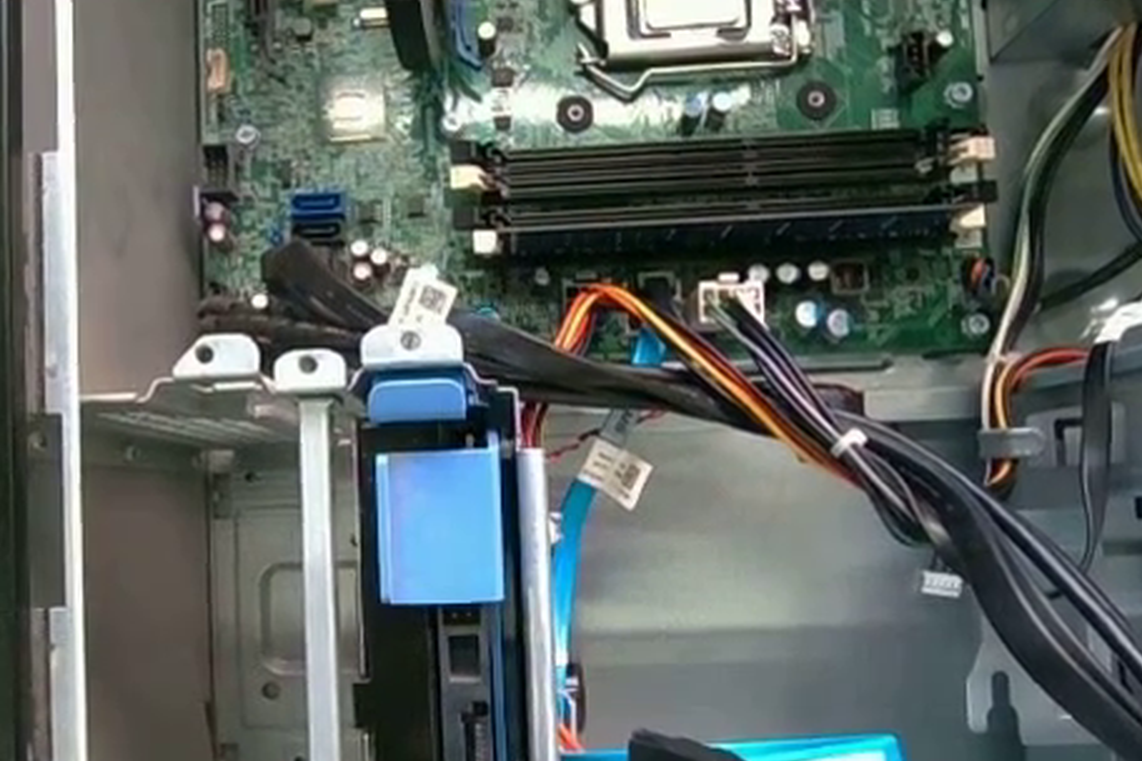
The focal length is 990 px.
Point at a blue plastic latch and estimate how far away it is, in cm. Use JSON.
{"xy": [439, 499], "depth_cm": 17.1}
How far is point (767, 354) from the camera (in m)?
0.260
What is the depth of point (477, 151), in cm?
29.9
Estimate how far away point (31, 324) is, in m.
0.164
